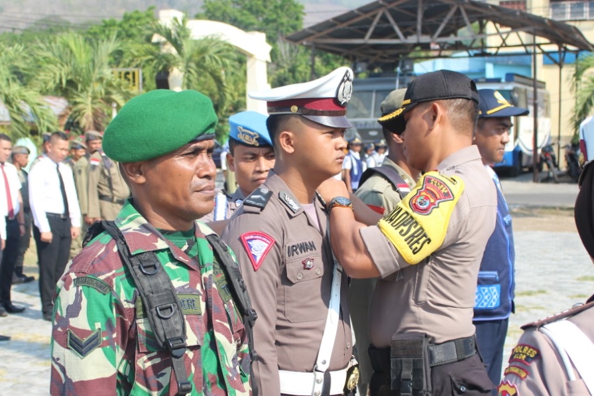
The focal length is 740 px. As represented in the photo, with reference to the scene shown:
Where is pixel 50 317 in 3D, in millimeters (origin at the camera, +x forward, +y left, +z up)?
(8171, 2757, -1332)

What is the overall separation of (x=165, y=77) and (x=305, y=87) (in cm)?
1302

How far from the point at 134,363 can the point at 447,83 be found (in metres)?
1.60

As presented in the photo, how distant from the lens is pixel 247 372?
2.09 meters

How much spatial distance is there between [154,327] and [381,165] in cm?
204

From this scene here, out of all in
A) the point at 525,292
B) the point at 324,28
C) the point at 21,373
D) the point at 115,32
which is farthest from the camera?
the point at 324,28

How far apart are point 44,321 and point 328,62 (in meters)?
54.5

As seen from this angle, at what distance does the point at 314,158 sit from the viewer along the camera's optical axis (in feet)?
8.87

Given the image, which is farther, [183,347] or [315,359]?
[315,359]

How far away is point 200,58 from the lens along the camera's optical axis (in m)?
16.1

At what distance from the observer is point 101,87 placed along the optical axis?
13.1m

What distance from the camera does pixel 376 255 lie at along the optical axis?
249cm

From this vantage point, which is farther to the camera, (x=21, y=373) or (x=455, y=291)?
(x=21, y=373)

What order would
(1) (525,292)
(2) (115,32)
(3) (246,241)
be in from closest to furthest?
(3) (246,241)
(1) (525,292)
(2) (115,32)

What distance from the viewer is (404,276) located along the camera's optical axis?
2.68 meters

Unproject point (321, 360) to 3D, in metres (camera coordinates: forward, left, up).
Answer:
(2.53, -0.08, -0.56)

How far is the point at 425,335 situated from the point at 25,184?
8718 mm

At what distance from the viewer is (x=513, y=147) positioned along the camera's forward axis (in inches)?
1032

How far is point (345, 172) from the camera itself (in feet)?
51.1

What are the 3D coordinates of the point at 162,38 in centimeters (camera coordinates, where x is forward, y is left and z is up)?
(1630, 296, 349)

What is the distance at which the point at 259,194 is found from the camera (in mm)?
2667

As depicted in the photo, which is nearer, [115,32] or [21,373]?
[21,373]

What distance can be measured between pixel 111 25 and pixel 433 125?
61.4 meters
